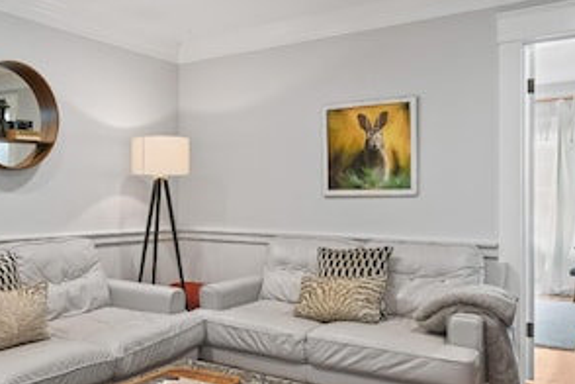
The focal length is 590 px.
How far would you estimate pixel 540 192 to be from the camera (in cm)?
744

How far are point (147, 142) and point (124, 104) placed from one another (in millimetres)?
452

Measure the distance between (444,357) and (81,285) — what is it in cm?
207

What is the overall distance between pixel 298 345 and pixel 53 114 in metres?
2.11

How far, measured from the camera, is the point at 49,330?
296 centimetres

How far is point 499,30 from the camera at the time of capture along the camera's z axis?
12.4 ft

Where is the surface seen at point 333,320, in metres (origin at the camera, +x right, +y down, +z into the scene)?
(0.24, 0.74, 3.50)

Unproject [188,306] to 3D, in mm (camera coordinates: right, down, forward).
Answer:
(-704, 806, 4069)

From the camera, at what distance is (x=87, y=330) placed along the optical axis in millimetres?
3030

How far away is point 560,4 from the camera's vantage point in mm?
3670

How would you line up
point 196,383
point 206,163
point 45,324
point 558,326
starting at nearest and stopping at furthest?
1. point 196,383
2. point 45,324
3. point 206,163
4. point 558,326

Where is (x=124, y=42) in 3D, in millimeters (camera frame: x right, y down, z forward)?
(-1235, -1122, 4323)

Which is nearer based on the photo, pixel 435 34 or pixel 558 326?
pixel 435 34

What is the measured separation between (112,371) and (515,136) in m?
2.63

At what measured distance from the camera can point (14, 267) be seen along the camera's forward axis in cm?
293

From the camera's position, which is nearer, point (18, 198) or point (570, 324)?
point (18, 198)

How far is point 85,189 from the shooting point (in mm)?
3979

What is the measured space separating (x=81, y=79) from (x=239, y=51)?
1.27m

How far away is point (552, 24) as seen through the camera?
368cm

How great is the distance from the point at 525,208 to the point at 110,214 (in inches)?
106

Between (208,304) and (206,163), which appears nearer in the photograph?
(208,304)

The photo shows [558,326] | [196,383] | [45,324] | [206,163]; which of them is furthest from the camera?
[558,326]

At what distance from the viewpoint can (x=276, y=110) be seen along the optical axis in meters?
4.47
